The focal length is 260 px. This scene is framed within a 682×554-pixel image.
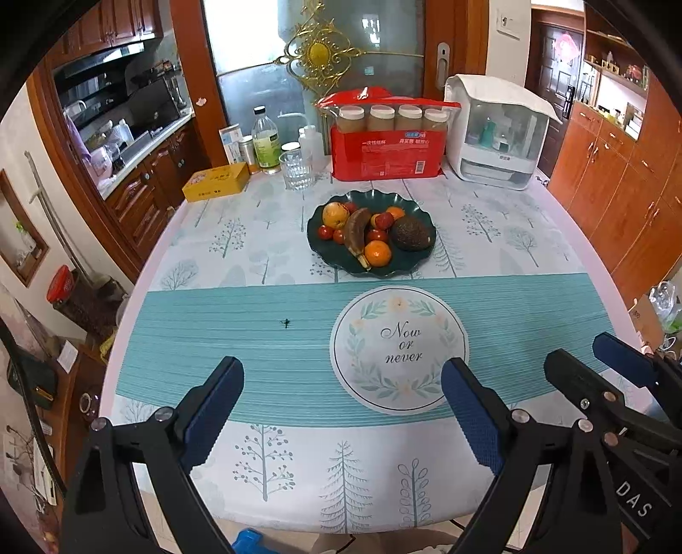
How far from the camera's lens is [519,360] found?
32.5 centimetres

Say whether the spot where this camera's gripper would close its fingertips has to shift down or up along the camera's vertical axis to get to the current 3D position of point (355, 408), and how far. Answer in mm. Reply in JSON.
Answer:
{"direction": "down", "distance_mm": 118}

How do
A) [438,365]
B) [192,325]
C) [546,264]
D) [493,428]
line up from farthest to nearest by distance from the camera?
[546,264] > [192,325] > [438,365] > [493,428]

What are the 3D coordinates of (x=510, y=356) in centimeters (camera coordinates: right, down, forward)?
(26.1, 10.4, 33.1)

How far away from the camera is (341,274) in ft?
1.456

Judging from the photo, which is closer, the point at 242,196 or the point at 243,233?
the point at 243,233

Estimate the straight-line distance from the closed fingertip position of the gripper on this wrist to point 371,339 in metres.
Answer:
0.246

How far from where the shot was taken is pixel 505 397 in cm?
29.5

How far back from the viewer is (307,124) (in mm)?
581

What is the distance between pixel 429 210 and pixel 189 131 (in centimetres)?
210.5

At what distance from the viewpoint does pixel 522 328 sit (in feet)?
1.164

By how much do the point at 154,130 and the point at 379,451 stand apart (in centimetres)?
229.5

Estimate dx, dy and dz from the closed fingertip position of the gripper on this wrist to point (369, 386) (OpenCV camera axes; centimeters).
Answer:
(4.0, 9.5, 19.7)

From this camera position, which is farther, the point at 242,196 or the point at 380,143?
the point at 242,196

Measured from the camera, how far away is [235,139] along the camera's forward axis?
2.143 ft

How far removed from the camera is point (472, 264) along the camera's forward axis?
0.441 metres

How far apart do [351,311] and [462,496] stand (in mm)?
316

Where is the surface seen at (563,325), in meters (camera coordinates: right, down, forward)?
(0.410, 0.067, 0.346)

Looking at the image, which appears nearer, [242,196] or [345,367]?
[345,367]

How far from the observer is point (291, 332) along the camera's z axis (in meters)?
0.383

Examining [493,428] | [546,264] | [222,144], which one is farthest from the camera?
[222,144]

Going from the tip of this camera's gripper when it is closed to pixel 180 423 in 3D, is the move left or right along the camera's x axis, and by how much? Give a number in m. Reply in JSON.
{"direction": "left", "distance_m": 0.052}

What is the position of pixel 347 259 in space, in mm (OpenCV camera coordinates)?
(14, -51, 451)

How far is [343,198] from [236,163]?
37.2 cm

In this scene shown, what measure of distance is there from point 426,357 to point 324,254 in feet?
0.781

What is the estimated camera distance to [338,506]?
23.4 centimetres

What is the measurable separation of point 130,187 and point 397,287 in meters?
1.559
